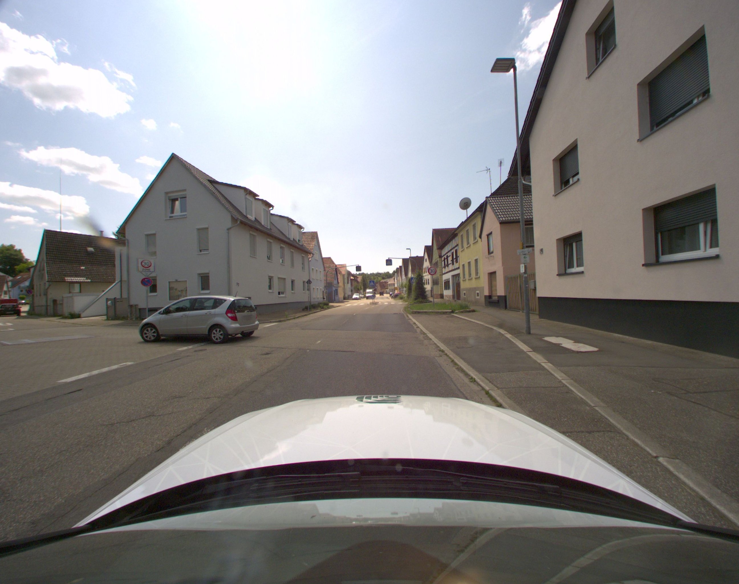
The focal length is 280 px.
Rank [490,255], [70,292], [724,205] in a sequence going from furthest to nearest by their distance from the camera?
[70,292] > [490,255] > [724,205]

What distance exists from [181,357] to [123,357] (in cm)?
163

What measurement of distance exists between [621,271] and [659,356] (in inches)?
111

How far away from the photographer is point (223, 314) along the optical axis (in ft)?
30.0

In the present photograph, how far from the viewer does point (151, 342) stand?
9.41 m

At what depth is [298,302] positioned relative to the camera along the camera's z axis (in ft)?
98.8

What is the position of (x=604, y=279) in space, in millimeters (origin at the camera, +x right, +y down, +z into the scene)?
(6271, -295, 7549)

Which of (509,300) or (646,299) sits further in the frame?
(509,300)

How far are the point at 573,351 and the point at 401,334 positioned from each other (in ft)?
17.2

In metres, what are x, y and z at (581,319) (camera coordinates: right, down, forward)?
(6.46, 0.89, 8.64)

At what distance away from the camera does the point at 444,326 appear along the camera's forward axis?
11.5 metres

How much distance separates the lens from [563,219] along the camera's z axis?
9.30m

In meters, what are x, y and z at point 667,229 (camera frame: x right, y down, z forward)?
(6.69, -1.37, 6.32)

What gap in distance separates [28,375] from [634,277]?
13354 millimetres

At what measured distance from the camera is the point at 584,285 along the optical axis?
331 inches

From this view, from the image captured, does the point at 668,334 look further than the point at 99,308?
No

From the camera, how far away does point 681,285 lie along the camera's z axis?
5.44 meters

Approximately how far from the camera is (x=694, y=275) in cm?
522

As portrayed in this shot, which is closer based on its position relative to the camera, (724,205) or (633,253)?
(724,205)

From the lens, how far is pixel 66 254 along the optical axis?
31315 millimetres

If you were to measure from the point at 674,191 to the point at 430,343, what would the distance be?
20.2 ft

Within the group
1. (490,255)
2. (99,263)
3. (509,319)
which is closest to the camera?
(509,319)

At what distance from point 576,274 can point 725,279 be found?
4.07m
